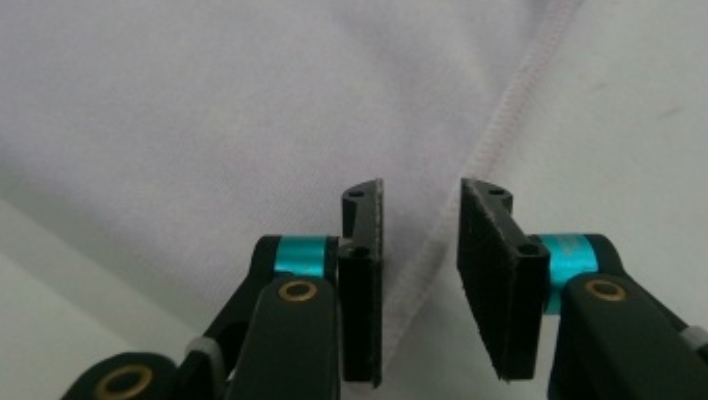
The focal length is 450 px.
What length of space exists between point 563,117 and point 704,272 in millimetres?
60

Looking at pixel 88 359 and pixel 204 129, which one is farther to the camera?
pixel 204 129

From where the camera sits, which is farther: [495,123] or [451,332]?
[495,123]

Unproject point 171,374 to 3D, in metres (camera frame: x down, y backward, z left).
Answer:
(0.021, -0.055, 0.022)

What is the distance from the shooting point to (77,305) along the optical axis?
0.126 m

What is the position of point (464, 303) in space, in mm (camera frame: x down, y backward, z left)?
(26, -113, -28)

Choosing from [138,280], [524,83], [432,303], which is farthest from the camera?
[524,83]

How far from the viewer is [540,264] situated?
70 millimetres

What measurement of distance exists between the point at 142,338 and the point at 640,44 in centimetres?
18.7

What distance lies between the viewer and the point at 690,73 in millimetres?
149

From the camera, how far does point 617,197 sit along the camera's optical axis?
0.126 m

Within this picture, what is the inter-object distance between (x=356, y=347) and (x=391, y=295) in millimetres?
26

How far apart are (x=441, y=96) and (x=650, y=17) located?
0.299ft

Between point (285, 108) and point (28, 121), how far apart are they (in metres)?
0.093

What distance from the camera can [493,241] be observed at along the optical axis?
0.079 m

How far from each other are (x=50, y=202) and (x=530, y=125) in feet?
0.505

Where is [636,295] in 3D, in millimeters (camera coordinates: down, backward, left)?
(14, -64, -42)

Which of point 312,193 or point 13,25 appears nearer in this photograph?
point 312,193

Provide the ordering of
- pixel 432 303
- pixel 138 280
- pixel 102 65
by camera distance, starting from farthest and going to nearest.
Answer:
pixel 102 65
pixel 138 280
pixel 432 303

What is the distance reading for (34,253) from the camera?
5.35 inches

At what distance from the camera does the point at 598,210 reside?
0.409ft

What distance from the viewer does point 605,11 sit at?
6.65 inches

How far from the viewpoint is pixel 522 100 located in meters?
0.148
